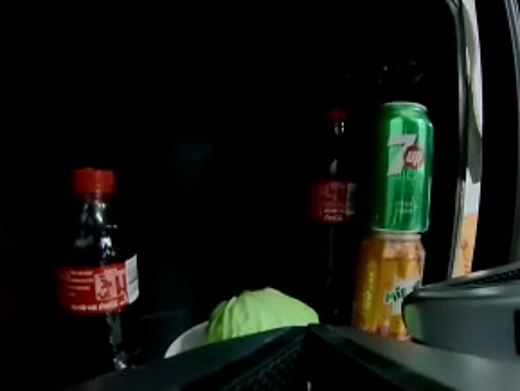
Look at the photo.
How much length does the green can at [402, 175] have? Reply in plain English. 0.102 m, roughly.
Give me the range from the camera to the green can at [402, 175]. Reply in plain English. The green can at [402, 175] sits about 0.205 m away.
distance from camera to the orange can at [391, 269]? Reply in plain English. Its depth is about 0.211 m.
